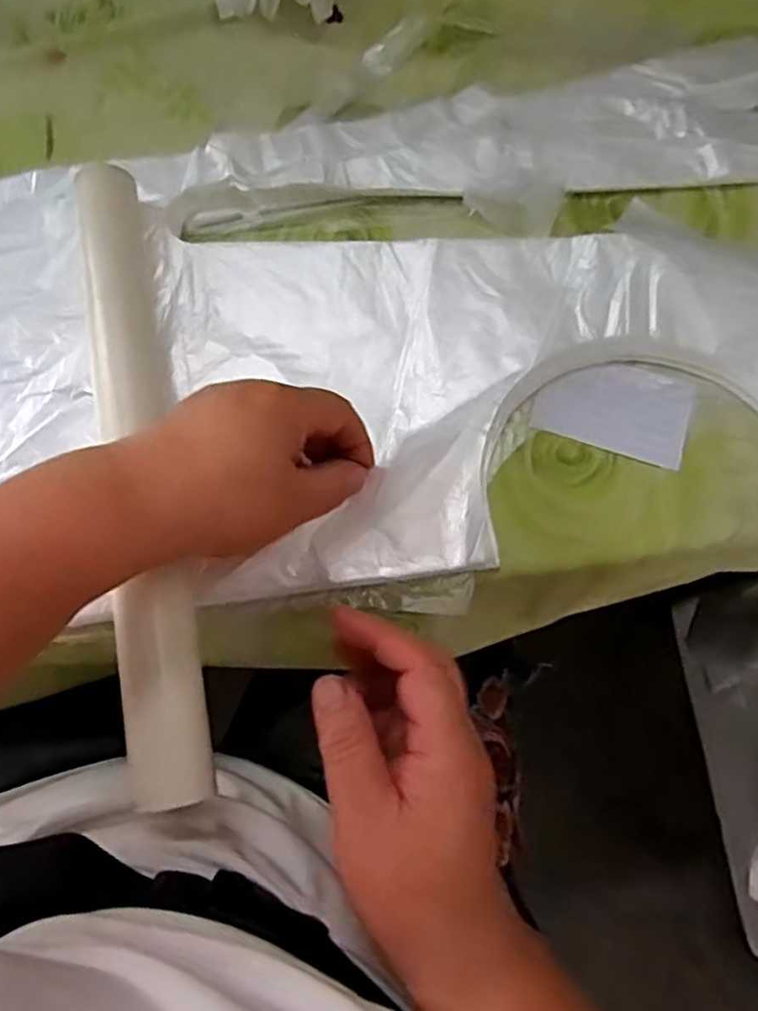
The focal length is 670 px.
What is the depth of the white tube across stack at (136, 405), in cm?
37.0
